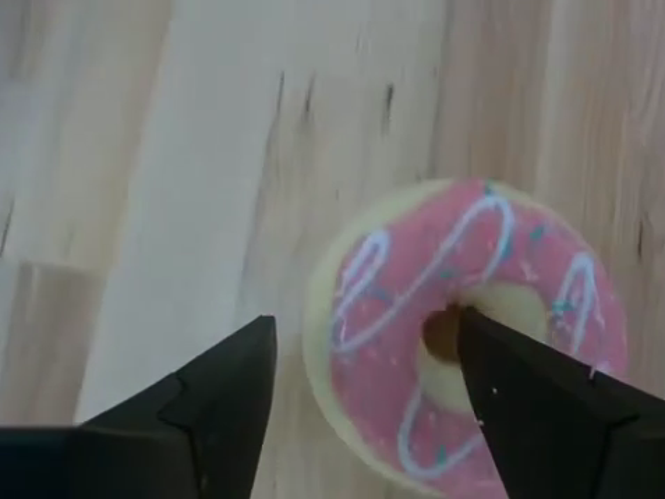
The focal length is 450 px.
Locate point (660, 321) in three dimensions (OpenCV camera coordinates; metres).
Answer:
(0.099, 0.022, 0.134)

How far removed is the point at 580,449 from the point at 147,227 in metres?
0.13

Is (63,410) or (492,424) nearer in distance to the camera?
(492,424)

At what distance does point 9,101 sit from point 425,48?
14.9 cm

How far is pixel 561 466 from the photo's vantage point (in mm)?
68

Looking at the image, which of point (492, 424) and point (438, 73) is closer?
point (492, 424)

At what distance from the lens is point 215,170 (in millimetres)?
152

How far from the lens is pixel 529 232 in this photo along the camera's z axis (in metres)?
0.11

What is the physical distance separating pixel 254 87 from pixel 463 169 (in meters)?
0.08

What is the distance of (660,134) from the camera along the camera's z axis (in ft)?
0.47

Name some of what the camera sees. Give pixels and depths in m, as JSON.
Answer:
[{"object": "light wooden slatted table", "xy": [92, 165], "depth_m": 0.155}]

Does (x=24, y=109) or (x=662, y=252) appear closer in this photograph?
(x=662, y=252)

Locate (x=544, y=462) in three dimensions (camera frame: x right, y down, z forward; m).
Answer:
(0.034, 0.034, 0.072)

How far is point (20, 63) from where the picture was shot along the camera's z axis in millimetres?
163

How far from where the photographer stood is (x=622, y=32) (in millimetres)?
152

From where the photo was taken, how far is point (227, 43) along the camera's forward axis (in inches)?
6.29

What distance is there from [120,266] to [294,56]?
0.09 meters

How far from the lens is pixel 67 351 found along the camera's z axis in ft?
0.47
